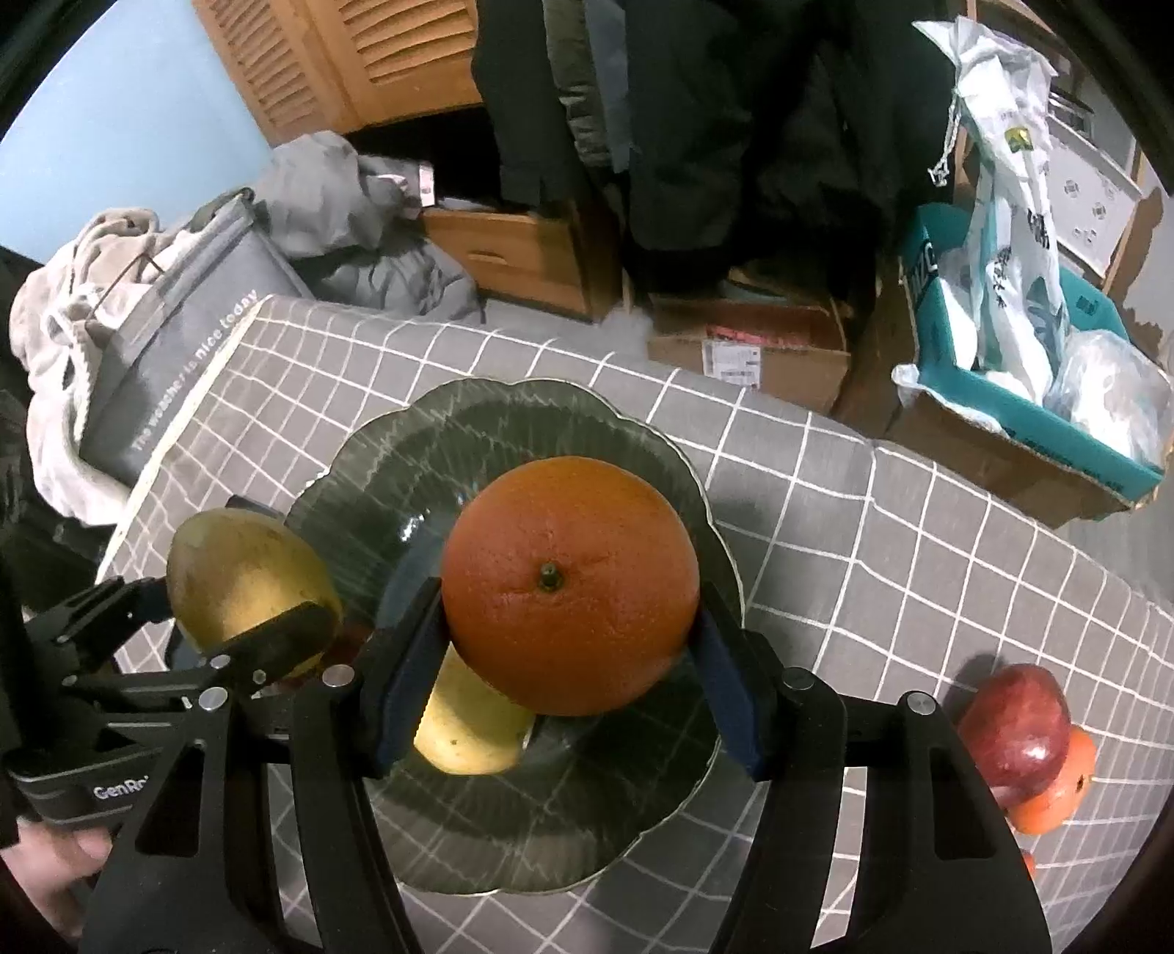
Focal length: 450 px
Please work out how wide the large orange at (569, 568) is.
6.0 centimeters
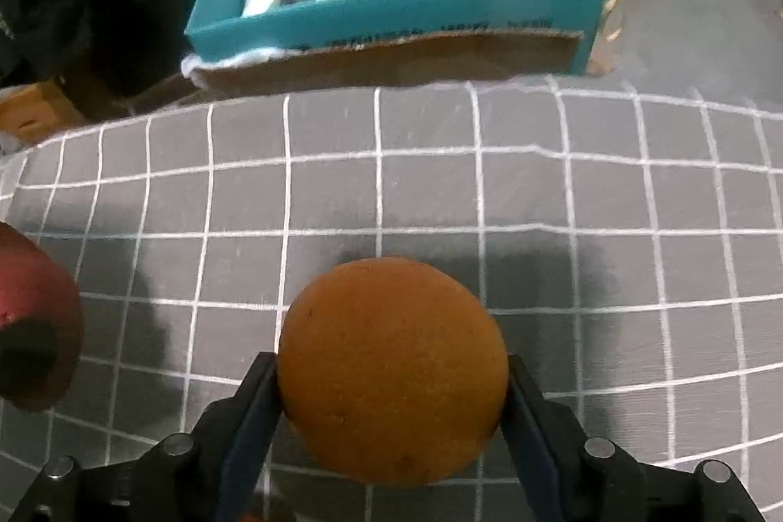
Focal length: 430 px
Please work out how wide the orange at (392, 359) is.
5.6 centimeters
